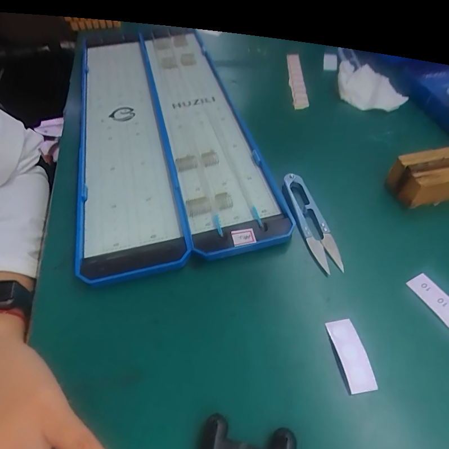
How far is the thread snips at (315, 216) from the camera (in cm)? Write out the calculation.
Edges: (292, 173), (341, 272)
Physical size: about 9.5 cm
Apparent size = sqrt((341 - 292)^2 + (272 - 173)^2) = 110 px
Focal length: about 310 px
Depth = focal length * physical size / apparent size = 310 * 9.5 / 110 = 26.8 cm
